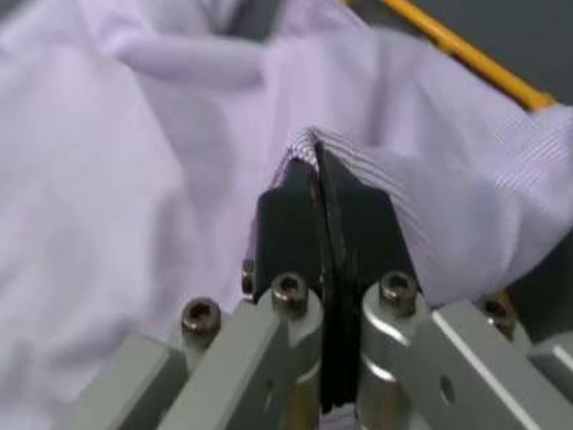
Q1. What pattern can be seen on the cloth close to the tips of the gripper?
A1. It has fine, light-coloured stripes.

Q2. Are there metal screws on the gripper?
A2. Yes, several metal screws with hexagonal sockets are visible on it.

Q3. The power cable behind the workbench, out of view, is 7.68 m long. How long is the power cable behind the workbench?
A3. The power cable is 7.68 m long.

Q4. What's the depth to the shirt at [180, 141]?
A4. 12.5 in.

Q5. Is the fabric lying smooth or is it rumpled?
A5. Rumpled, with loose folds

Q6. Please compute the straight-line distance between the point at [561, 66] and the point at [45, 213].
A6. 16.3 in.

